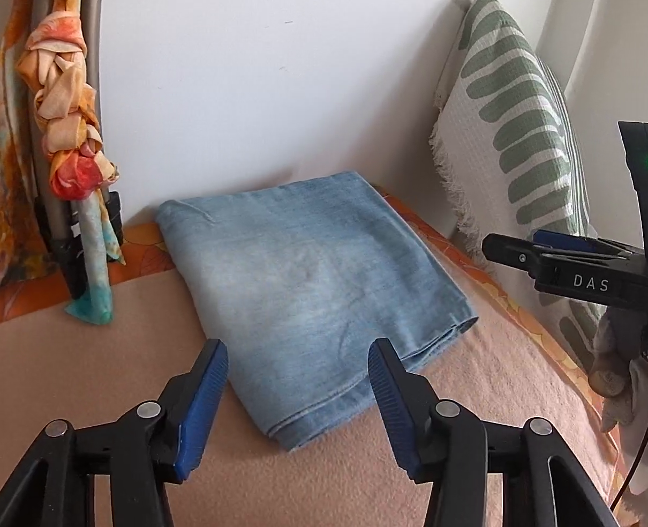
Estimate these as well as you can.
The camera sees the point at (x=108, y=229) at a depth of 0.206 m.
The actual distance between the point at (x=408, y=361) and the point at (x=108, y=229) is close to 0.256 m.
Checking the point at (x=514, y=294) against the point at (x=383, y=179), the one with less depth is the point at (x=514, y=294).
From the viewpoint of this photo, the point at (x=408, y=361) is 0.256 m away.
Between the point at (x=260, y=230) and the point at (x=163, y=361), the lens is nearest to the point at (x=163, y=361).
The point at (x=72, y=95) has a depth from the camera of 0.117 m.
